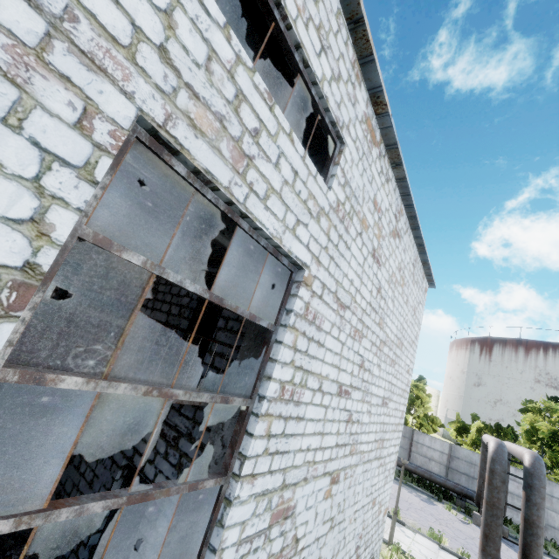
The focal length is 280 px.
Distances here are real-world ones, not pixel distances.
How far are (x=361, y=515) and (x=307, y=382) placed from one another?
6.25 metres

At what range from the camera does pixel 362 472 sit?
777 centimetres

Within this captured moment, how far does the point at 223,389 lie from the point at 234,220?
3370 millimetres

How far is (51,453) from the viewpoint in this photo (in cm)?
738

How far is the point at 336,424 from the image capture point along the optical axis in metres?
5.96

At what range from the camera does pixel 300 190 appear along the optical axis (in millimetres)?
4070

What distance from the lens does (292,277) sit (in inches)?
172

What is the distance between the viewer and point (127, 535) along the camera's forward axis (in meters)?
5.98

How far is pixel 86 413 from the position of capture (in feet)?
23.9

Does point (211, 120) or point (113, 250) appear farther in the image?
point (211, 120)

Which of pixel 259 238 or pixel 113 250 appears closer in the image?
pixel 113 250

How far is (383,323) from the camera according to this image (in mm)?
8047

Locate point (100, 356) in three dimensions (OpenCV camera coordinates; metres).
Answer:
(-3.51, 1.51, 5.47)

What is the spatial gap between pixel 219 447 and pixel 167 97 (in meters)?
4.64

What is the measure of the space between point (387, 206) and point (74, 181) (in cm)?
698

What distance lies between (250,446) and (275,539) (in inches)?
80.8

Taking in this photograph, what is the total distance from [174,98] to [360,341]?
5917mm

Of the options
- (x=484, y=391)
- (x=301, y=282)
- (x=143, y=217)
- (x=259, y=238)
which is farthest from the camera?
(x=484, y=391)

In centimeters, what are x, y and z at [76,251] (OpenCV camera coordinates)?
(-908, -123, 1249)

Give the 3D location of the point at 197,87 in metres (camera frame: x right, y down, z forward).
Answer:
(-0.76, -1.78, 2.60)

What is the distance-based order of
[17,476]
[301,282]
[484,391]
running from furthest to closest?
[484,391] → [17,476] → [301,282]

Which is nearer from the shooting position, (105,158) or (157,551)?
(105,158)

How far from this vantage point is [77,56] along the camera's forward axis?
1862 millimetres
